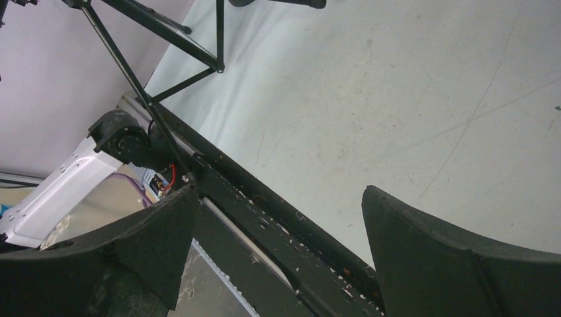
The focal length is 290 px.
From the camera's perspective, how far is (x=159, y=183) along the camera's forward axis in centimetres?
57.9

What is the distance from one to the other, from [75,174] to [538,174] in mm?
607

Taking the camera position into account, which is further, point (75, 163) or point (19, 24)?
point (19, 24)

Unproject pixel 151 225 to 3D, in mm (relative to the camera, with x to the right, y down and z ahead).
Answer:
(-44, 22, 95)

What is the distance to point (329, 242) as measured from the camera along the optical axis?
38.4cm

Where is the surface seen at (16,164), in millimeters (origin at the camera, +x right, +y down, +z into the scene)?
(-635, 15, 671)

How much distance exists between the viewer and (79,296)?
6.2 cm

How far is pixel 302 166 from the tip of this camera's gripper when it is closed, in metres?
0.280

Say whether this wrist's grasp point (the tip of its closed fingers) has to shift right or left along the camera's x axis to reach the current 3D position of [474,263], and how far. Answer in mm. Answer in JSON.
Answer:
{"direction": "right", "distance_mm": 45}

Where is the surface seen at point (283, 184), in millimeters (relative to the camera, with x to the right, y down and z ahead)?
(1, 40, 437)

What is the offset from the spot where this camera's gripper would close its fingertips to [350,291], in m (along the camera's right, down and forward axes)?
(0.085, 0.146, 0.197)

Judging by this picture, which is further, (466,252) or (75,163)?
(75,163)

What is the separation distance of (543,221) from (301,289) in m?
0.276

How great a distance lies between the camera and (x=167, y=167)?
21.82 inches

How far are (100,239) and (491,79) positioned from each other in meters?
0.401

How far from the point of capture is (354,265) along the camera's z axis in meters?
0.361

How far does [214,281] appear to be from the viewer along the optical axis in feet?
1.483

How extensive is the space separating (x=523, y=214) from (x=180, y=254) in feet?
1.079

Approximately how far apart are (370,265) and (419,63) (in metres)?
0.270

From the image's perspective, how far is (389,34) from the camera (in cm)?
40.8

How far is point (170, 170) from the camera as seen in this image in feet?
1.827

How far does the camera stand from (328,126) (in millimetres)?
422

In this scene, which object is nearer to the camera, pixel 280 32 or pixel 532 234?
pixel 532 234

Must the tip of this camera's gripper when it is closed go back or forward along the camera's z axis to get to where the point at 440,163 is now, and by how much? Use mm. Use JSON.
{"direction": "forward", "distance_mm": 184}

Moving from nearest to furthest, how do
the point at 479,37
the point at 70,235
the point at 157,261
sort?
the point at 157,261
the point at 479,37
the point at 70,235

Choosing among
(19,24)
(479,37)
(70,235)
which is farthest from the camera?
(70,235)

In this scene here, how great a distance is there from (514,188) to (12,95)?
0.897 metres
